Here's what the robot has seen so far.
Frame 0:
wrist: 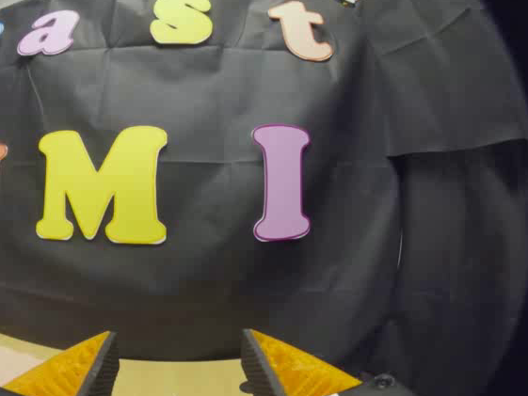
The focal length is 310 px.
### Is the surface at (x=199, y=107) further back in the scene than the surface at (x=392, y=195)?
no

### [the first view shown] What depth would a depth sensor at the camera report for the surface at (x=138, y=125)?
roughly 71.8 centimeters

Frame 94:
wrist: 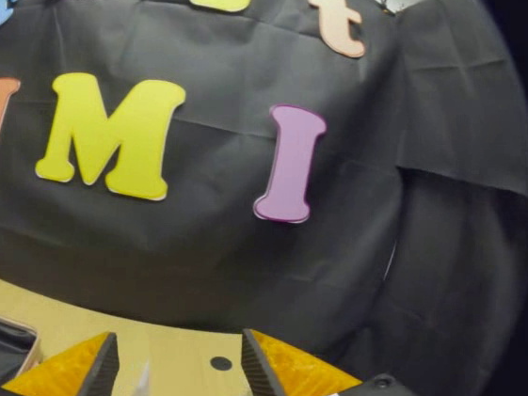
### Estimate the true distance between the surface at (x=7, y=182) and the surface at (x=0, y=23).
roughly 62.5 centimeters

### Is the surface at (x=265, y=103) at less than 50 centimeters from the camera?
no

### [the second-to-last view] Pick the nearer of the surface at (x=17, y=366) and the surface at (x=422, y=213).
the surface at (x=17, y=366)

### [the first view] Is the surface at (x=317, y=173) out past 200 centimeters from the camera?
no

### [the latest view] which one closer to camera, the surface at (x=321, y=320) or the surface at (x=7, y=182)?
the surface at (x=7, y=182)

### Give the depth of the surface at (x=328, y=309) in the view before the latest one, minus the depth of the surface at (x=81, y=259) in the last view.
14.0 centimeters

